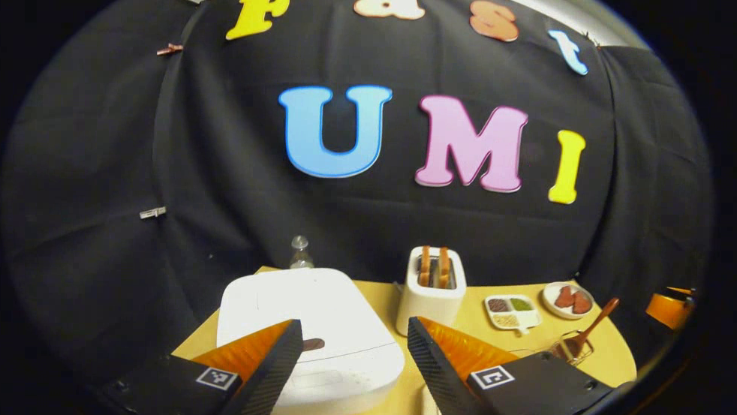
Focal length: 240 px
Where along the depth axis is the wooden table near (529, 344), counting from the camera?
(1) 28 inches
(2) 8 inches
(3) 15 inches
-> (3)
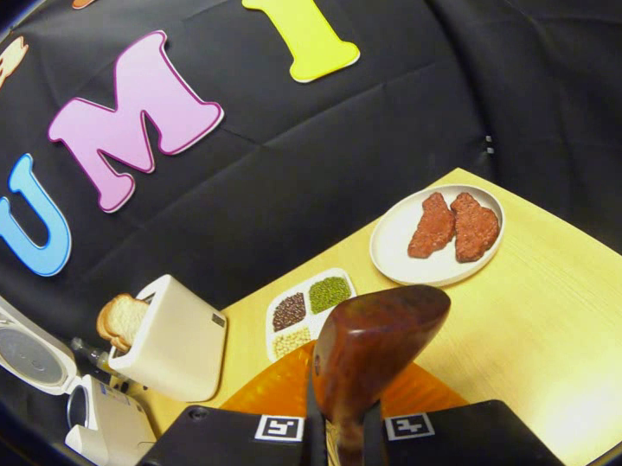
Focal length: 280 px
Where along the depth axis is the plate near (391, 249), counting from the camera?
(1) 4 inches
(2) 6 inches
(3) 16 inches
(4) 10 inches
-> (3)
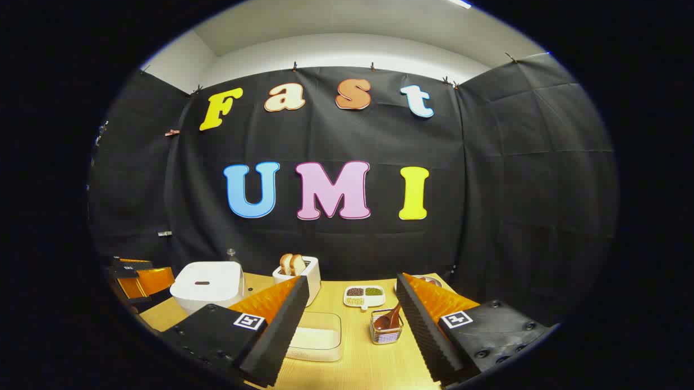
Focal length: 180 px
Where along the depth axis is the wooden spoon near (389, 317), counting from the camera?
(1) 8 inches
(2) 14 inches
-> (2)
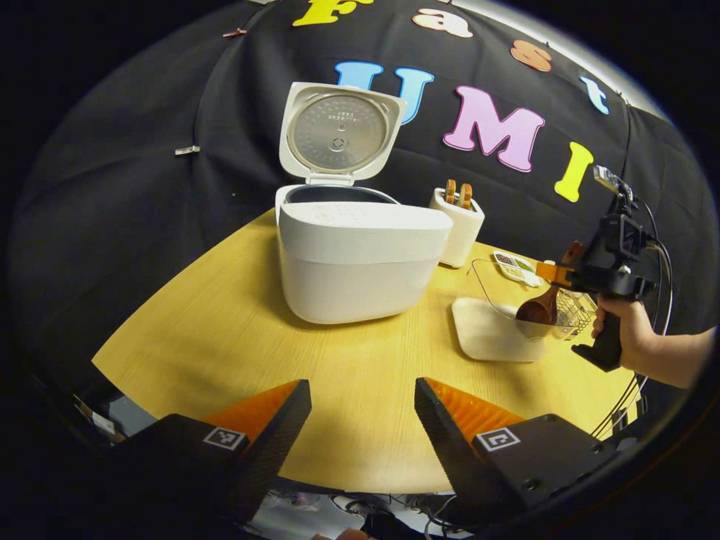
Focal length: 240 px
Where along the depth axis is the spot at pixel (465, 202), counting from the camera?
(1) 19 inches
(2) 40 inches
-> (1)
